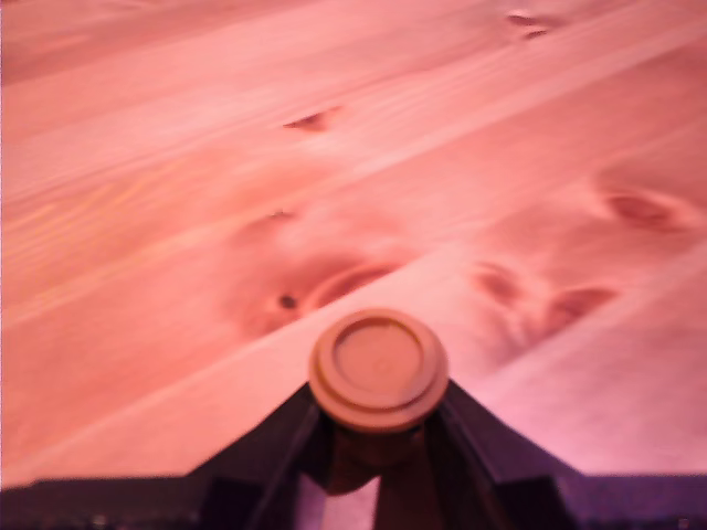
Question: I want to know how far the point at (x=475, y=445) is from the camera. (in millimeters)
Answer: Somewhere near 85 mm.

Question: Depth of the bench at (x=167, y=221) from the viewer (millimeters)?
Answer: Approximately 181 mm.

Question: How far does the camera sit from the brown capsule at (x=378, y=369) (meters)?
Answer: The depth is 0.103 m.

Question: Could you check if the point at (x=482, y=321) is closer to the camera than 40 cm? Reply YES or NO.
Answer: YES

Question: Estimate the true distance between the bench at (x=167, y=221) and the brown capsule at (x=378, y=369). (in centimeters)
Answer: Close to 11.3 cm.

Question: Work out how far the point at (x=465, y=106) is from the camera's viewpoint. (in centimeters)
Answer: About 22.7 cm.

